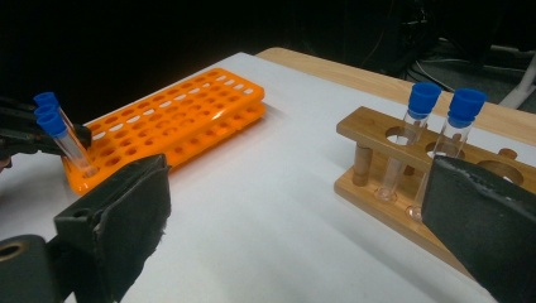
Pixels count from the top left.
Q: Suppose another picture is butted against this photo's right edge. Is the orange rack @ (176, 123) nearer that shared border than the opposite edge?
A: No.
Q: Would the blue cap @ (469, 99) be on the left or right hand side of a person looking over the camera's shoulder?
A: Right.
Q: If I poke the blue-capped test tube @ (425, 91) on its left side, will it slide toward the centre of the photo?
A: No.
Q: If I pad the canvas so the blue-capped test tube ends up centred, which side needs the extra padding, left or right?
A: Right.
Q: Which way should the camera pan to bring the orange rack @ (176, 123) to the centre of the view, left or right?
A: Left.
